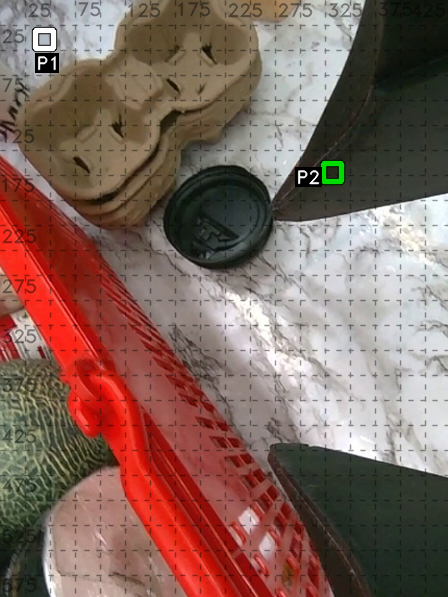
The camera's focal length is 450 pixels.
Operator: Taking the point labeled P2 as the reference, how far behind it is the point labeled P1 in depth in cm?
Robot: 47.4 cm
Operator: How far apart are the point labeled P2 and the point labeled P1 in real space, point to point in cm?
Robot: 61.3 cm
